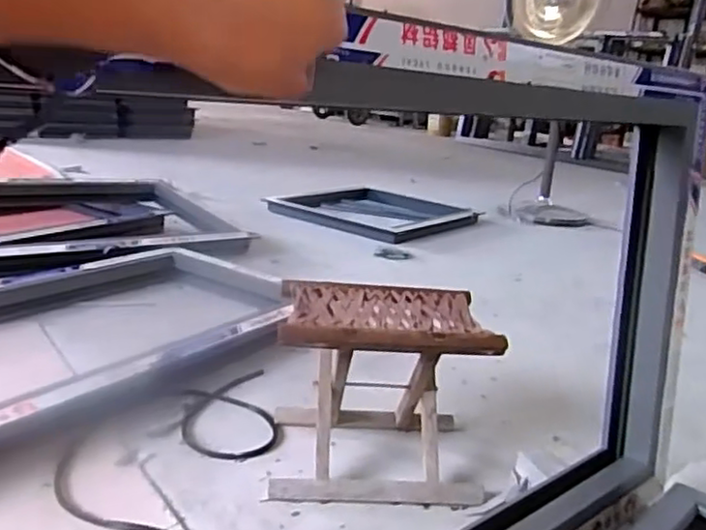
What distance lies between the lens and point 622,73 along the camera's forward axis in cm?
69.4

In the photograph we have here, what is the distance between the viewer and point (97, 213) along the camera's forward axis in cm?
231.6

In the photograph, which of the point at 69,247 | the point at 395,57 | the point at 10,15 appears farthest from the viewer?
the point at 69,247

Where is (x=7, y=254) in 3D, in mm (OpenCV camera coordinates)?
(-843, -25, 1625)

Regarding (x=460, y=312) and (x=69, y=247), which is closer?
(x=460, y=312)

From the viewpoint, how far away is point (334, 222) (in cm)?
287.0

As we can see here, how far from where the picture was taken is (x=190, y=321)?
168.9cm

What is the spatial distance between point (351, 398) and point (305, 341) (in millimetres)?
371

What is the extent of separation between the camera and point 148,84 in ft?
1.163

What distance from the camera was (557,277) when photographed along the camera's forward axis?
2.326 meters

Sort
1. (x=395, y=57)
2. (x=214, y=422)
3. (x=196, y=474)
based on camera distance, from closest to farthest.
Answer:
(x=395, y=57) < (x=196, y=474) < (x=214, y=422)

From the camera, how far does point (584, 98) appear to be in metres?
0.664

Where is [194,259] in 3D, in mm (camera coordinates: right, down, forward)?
(-448, -15, 1887)

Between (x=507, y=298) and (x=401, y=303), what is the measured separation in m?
1.108

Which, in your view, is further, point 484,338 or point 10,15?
point 484,338

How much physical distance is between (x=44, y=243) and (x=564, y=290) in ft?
5.193

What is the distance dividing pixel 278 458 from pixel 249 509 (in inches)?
5.55

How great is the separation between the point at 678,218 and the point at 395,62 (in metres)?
0.560

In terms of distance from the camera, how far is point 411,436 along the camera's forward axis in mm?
1204

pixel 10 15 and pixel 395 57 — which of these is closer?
pixel 10 15

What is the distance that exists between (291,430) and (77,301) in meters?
0.748

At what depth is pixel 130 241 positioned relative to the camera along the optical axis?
1.877 metres

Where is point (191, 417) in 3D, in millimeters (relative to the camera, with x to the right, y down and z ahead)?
(-281, 266, 1164)
